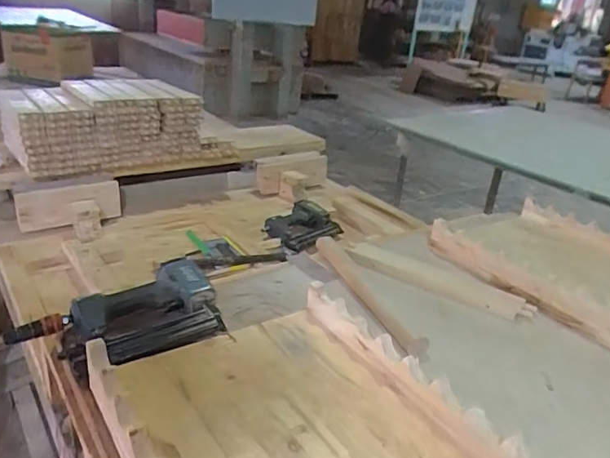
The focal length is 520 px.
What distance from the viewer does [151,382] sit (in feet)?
2.14

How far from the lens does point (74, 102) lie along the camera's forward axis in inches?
49.77

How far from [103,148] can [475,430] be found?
42.77 inches

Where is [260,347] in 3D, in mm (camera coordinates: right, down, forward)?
(-62, 165, 732)

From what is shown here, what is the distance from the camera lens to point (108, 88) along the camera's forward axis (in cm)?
135.9

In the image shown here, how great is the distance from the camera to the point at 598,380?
2.461ft

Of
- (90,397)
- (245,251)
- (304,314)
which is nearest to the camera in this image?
(90,397)

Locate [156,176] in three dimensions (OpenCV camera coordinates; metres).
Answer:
(-0.424, -0.150, 1.498)

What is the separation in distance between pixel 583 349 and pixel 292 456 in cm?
51.7

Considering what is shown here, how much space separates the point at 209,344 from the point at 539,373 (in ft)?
1.56

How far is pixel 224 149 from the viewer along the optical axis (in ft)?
5.16

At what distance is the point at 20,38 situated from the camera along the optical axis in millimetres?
1872

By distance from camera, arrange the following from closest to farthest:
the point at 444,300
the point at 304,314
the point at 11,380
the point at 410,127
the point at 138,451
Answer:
the point at 138,451, the point at 304,314, the point at 444,300, the point at 11,380, the point at 410,127

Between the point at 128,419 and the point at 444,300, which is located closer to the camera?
the point at 128,419

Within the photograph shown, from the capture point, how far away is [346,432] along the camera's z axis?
606mm

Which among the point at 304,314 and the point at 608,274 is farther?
the point at 608,274

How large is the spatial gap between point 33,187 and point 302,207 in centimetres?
69.2

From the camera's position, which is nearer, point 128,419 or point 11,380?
point 128,419

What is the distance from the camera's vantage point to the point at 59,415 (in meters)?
0.82

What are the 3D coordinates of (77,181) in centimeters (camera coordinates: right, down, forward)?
(-57.7, -12.0, 132.3)

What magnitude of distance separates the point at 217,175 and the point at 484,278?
0.92 meters

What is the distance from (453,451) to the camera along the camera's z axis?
0.58m

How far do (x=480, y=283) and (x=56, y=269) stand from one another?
901 millimetres
